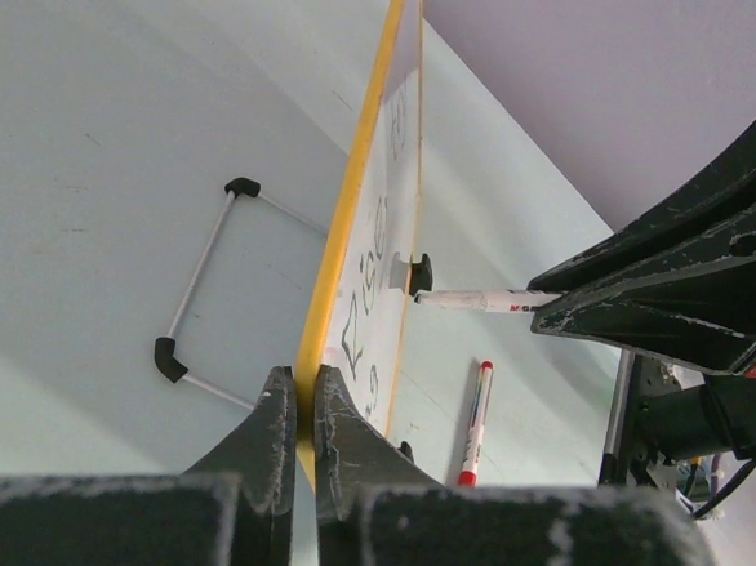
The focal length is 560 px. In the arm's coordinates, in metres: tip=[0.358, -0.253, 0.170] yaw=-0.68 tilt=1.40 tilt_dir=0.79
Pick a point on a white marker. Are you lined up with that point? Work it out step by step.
White marker: at (503, 302)
Spot straight below the gripper: (139, 489)
Offset right in the picture ~ 0.108 m
Offset up in the picture ~ 0.065 m
Picture right, in the arm's axes = (cos(yaw), sin(yaw)) = (cos(-0.68), sin(-0.68)) = (0.778, -0.629)
Picture up, in the arm's axes = (-sin(yaw), cos(yaw)) = (0.629, 0.778)
Move = offset right * picture right + offset up * picture up = 0.108 * (0.778, -0.629) + 0.065 * (0.629, 0.778) = (0.125, -0.017) m
Goal = tip + move = (0.358, -0.253) + (0.125, -0.017) = (0.483, -0.270) m
Length of the move = sqrt(0.125**2 + (-0.017)**2) = 0.126 m
Lined up (within 0.02 m)? 0.126 >= 0.02, so no
